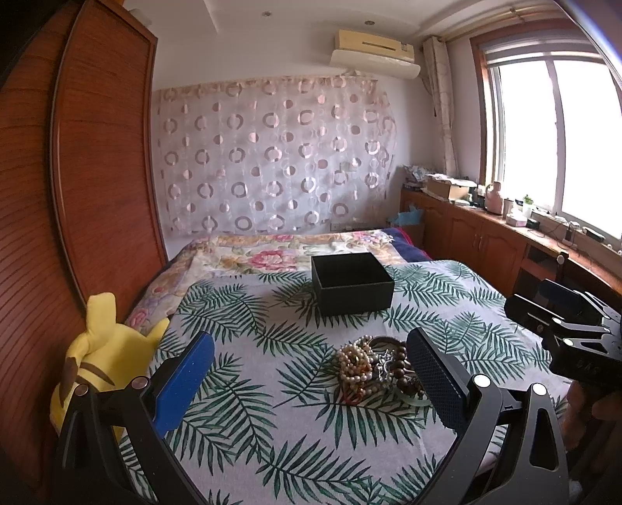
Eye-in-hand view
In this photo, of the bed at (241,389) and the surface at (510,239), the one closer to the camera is the bed at (241,389).
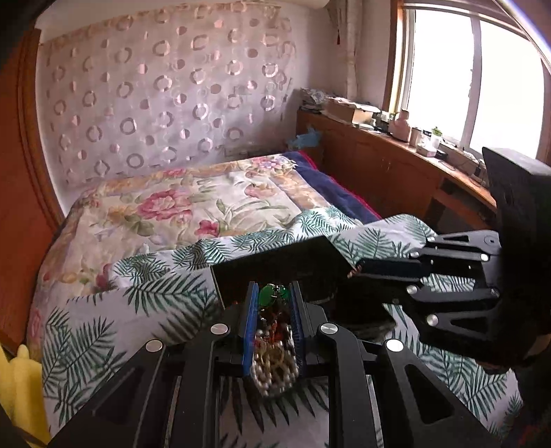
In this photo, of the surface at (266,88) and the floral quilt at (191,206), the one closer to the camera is the floral quilt at (191,206).
